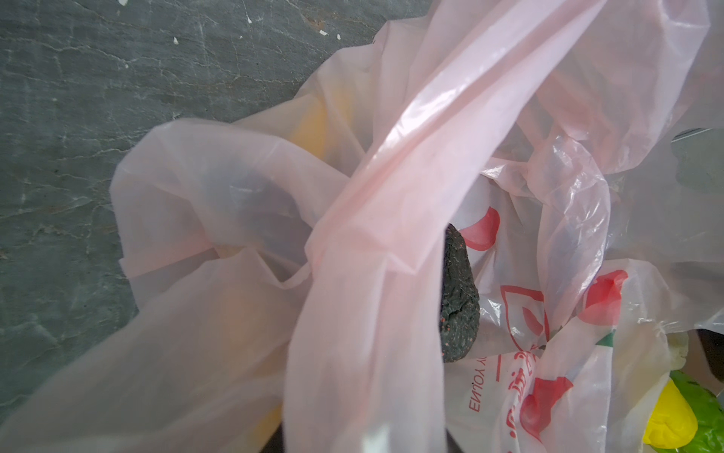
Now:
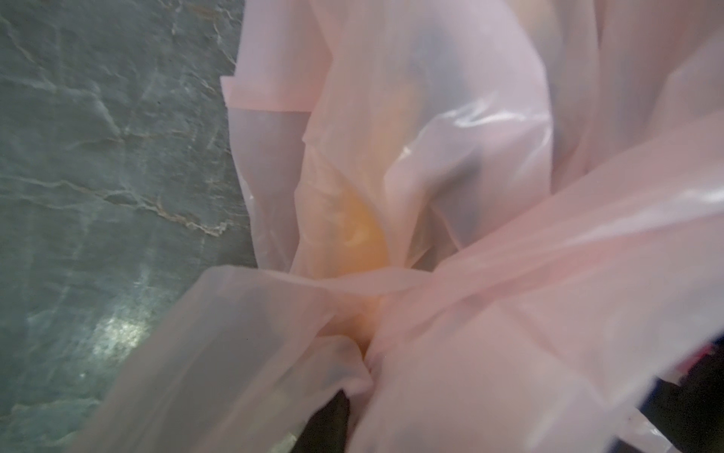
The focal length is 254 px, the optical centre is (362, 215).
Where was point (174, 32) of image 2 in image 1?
[88, 251]
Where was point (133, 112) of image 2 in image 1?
[65, 321]
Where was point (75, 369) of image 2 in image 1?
out of view
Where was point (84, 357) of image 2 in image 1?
out of view
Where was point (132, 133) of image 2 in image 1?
[67, 337]
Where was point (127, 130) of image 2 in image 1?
[62, 336]
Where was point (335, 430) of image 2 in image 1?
moved
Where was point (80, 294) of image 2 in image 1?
out of view
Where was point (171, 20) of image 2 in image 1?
[83, 244]
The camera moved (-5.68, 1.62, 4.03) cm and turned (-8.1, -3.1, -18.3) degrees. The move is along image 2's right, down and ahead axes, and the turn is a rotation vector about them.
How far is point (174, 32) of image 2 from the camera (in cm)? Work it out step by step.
Match in image 1: (88, 251)
Lens distortion: small, but non-square pixels can throw off triangulation
Depth by eye ≈ 8.6 cm
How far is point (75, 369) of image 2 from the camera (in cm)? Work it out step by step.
Match in image 1: out of view, so can't triangulate
Depth by eye ≈ 7.8 cm
